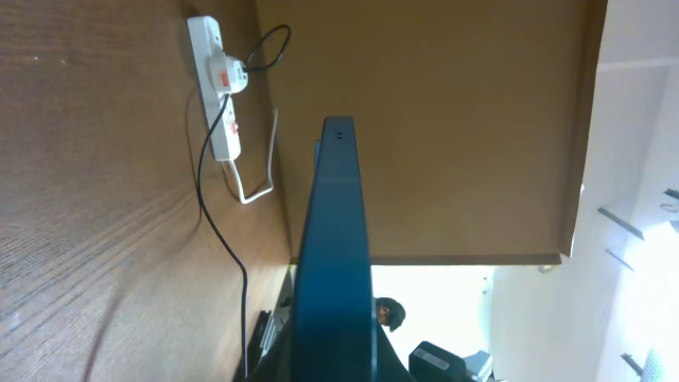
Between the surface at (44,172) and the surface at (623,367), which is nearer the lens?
surface at (44,172)
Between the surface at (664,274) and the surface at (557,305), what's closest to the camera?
surface at (664,274)
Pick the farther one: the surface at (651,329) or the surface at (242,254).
surface at (651,329)
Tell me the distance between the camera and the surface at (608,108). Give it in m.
2.19
